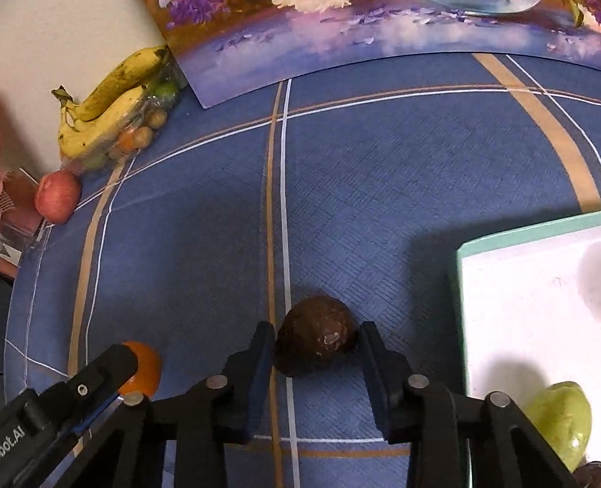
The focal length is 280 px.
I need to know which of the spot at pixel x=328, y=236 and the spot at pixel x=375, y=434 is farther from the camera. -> The spot at pixel x=328, y=236.
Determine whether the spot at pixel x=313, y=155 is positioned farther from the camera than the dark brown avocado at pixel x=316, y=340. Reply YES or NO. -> YES.
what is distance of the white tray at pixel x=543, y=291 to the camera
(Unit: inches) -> 4.0 inches.
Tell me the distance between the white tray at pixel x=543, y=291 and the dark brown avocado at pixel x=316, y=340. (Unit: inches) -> 4.7 inches.
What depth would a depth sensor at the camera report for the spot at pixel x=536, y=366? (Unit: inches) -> 3.5 inches.
